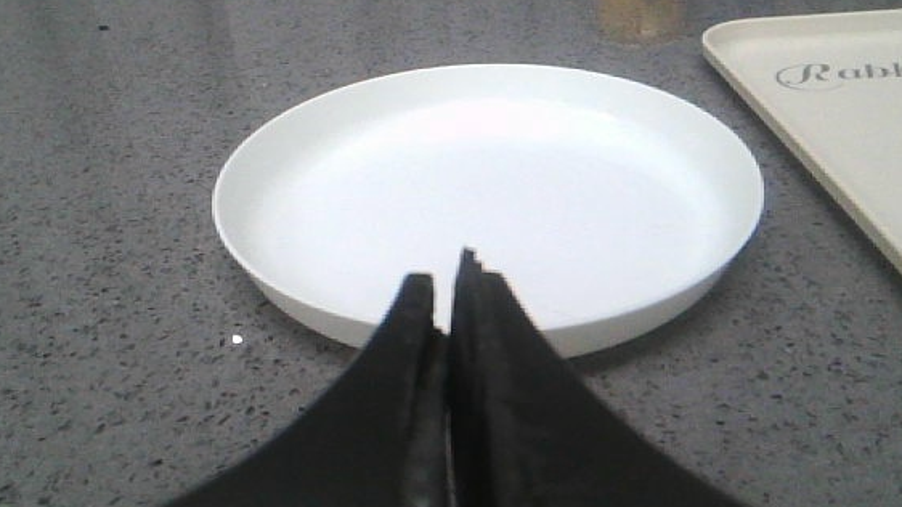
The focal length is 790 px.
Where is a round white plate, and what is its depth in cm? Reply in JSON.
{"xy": [488, 202], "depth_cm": 28.6}
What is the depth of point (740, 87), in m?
0.35
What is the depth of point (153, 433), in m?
0.19
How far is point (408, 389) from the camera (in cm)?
8.4
